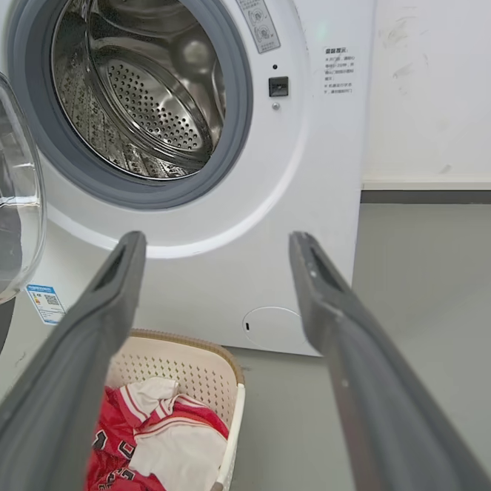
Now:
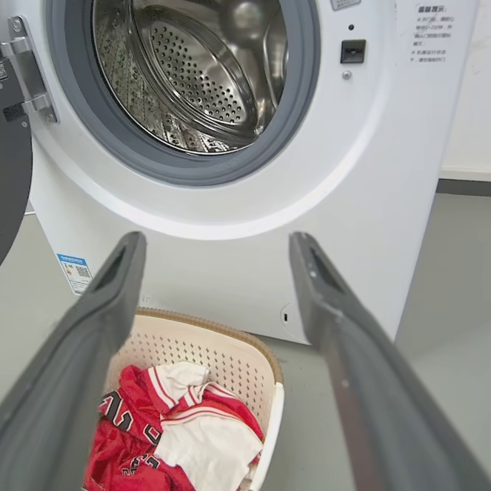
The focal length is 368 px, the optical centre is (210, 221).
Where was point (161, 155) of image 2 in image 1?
[122, 183]
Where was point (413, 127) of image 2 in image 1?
[334, 147]
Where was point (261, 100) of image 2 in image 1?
[214, 127]
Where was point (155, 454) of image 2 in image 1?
[130, 467]
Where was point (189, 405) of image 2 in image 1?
[161, 417]
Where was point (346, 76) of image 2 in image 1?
[276, 107]
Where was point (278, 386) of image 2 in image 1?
[240, 388]
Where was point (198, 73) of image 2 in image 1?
[155, 105]
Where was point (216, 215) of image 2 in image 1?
[176, 235]
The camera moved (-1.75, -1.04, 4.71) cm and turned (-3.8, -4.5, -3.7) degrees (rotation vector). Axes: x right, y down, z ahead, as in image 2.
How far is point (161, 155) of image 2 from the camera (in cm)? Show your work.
Same point in image 1: (122, 183)
Lens distortion: small
Without the rotation = (122, 183) rotated by (3.8, 4.5, 3.7) degrees = (155, 154)
Shift in x = 155 - 161 = -6 px, too small to triangulate
Depth by eye ≈ 54.1 cm
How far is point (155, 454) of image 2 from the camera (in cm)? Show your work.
Same point in image 1: (130, 467)
Lens distortion: small
Without the rotation = (130, 467) rotated by (3.8, 4.5, 3.7) degrees = (148, 425)
Shift in y = 425 - 454 = -29 px
Pixels from centre = 425 - 221 = 204 px
Depth = (focal length · move down - pixels from centre · move ahead) / shift = (368 · (-1.04) - 204 · 4.71) / (-29) = (-382.72 - 960.84) / (-29) = -1343.56 / (-29) = 46.3 cm
